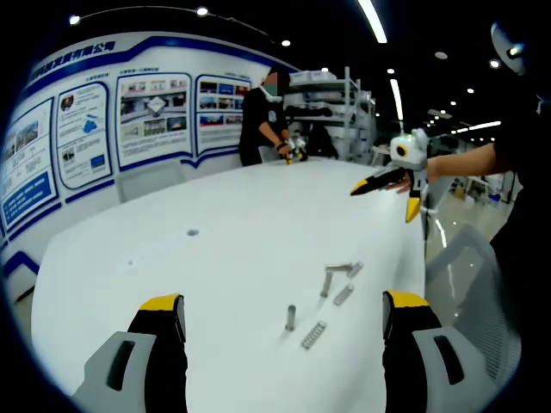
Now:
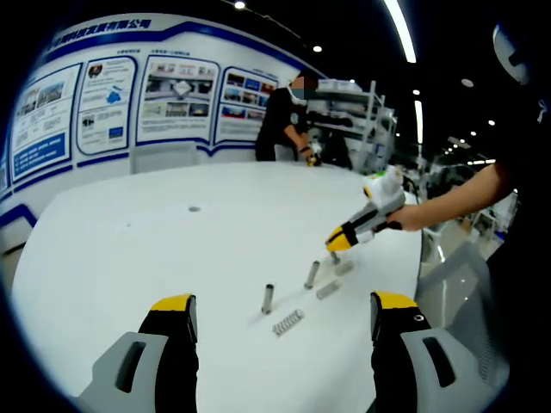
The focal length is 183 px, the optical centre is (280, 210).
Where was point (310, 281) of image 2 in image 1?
[325, 290]
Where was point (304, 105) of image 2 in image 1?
[279, 101]
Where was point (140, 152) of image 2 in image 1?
[126, 177]
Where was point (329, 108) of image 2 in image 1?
[306, 100]
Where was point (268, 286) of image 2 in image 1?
[289, 308]
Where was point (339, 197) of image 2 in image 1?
[333, 192]
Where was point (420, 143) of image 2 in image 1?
[401, 119]
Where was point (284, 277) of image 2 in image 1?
[301, 292]
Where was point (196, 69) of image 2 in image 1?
[167, 83]
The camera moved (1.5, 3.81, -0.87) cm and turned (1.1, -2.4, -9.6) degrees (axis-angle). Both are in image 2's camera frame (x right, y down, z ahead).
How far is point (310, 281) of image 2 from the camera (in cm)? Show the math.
In image 1: (325, 290)
Lens distortion: too large to triangulate
Depth ≈ 30.1 cm
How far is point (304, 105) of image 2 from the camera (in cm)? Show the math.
In image 1: (279, 101)
Lens distortion: too large to triangulate
Depth ≈ 144.9 cm
